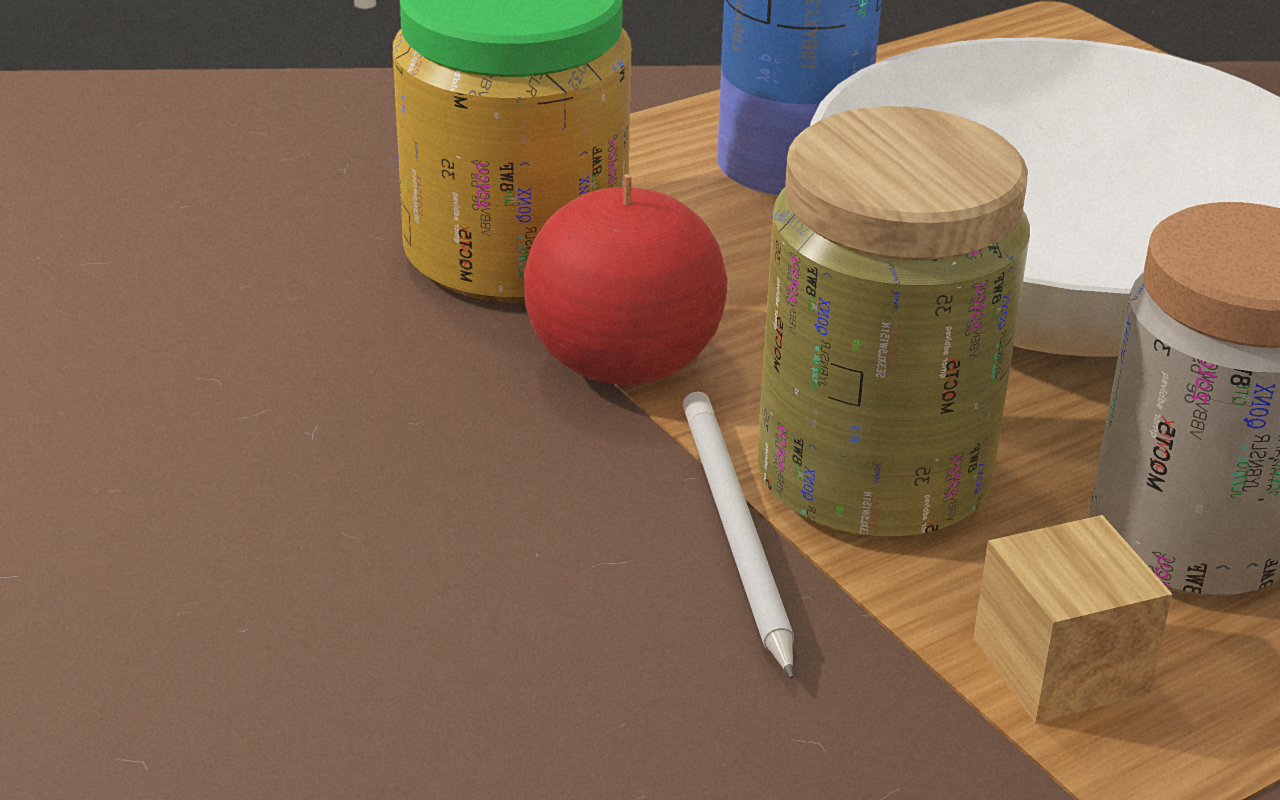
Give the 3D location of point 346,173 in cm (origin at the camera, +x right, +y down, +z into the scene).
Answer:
(-11.6, -9.0, 80.3)

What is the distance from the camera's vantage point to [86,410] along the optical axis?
2.187ft

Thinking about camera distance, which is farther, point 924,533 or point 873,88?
point 873,88

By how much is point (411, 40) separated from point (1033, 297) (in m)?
0.23

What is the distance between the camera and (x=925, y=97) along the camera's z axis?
2.554 feet

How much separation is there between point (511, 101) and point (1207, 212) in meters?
0.23

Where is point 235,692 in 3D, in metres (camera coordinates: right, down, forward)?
(-0.111, 0.081, 0.558)

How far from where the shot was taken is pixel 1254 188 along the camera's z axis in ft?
2.45

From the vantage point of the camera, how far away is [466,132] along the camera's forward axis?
68.2 cm

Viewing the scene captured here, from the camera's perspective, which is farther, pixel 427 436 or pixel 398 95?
pixel 398 95

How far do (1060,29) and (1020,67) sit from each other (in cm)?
15.3

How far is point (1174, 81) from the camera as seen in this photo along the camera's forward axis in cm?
77.4

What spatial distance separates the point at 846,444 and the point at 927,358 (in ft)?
0.12

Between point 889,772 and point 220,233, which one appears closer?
point 889,772

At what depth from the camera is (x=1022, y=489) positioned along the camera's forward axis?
0.64 metres

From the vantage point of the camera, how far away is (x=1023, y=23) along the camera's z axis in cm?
93.2

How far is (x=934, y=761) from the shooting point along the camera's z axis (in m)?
0.54
